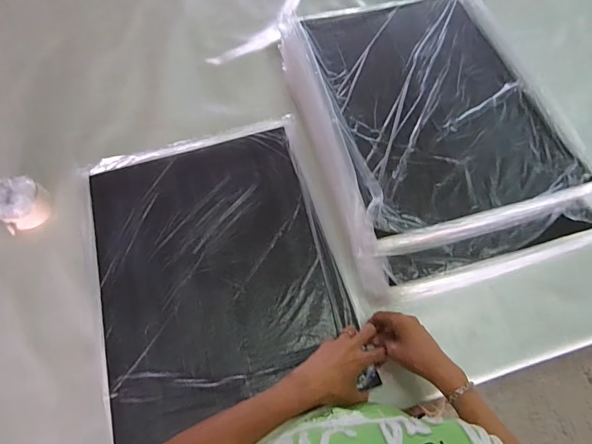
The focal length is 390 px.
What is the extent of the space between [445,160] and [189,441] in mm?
559

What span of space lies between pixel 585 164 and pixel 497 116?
0.166m

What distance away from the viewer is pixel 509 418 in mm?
1402

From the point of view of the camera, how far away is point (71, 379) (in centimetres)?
60.1

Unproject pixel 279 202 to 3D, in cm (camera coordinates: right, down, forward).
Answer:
(-2.9, -3.6, 71.4)

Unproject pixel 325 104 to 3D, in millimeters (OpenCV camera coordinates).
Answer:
(55, -216, 704)

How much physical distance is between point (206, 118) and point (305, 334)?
486mm

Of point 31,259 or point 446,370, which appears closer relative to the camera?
point 446,370

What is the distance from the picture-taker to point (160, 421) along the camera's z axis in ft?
1.857

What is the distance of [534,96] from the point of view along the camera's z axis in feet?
2.281

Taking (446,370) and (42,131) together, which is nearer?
(446,370)

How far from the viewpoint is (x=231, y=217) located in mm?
706

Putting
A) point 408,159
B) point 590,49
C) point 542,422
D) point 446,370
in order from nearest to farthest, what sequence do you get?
point 446,370, point 408,159, point 590,49, point 542,422

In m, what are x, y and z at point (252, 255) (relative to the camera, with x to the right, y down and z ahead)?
(-0.075, 0.059, 0.675)

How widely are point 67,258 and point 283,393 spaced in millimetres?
457

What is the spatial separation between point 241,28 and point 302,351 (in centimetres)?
76.8

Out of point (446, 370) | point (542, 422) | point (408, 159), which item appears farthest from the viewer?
point (542, 422)

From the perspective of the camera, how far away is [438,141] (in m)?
0.676

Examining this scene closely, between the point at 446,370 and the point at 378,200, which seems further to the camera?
the point at 378,200

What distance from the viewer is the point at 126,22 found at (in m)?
0.972

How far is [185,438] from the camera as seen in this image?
1.370ft

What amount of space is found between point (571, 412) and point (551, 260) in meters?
1.172

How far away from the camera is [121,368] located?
0.601 meters
